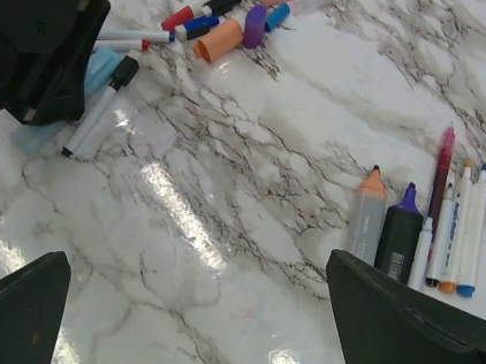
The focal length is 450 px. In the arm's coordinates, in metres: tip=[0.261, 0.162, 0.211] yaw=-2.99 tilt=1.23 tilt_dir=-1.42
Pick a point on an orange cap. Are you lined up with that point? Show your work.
Orange cap: at (226, 36)
Going straight down, the gripper lands at: (204, 322)
Offset right in the image ~ 0.020 m
Offset up in the image ~ 0.241 m
Image right, in the arm's axes = (cos(yaw), sin(yaw)) = (cos(-2.99), sin(-2.99)) = (-0.989, -0.151)
Image up, in the arm's axes = (-sin(yaw), cos(yaw)) = (0.151, -0.989)
Move = offset right * image right + offset up * image up = 0.020 * (-0.989, -0.151) + 0.241 * (0.151, -0.989) = (0.017, -0.241) m
New position = tip + move = (0.261, 0.162) + (0.017, -0.241) = (0.278, -0.079) m
Length of the move = sqrt(0.017**2 + (-0.241)**2) = 0.242 m
Lined up (within 0.02 m)? 0.242 >= 0.02, so no
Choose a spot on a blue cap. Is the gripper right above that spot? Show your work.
Blue cap: at (276, 16)
Going straight down, the gripper lands at: (204, 322)
Offset right in the image ~ 0.067 m
Offset up in the image ~ 0.270 m
Image right, in the arm's axes = (cos(yaw), sin(yaw)) = (cos(-2.99), sin(-2.99)) = (-0.989, -0.151)
Image up, in the arm's axes = (-sin(yaw), cos(yaw)) = (0.151, -0.989)
Move = offset right * image right + offset up * image up = 0.067 * (-0.989, -0.151) + 0.270 * (0.151, -0.989) = (-0.025, -0.277) m
New position = tip + move = (0.261, 0.162) + (-0.025, -0.277) = (0.236, -0.115) m
Length of the move = sqrt((-0.025)**2 + (-0.277)**2) = 0.278 m
Lined up (within 0.02 m)? 0.278 >= 0.02, so no
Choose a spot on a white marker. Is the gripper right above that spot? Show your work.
White marker: at (479, 197)
Going straight down, the gripper lands at: (204, 322)
Offset right in the image ~ 0.217 m
Offset up in the image ~ 0.092 m
Image right, in the arm's axes = (cos(yaw), sin(yaw)) = (cos(-2.99), sin(-2.99)) = (-0.989, -0.151)
Image up, in the arm's axes = (-sin(yaw), cos(yaw)) = (0.151, -0.989)
Move = offset right * image right + offset up * image up = 0.217 * (-0.989, -0.151) + 0.092 * (0.151, -0.989) = (-0.201, -0.124) m
New position = tip + move = (0.261, 0.162) + (-0.201, -0.124) = (0.060, 0.038) m
Length of the move = sqrt((-0.201)**2 + (-0.124)**2) = 0.236 m
Lined up (within 0.02 m)? 0.236 >= 0.02, so no
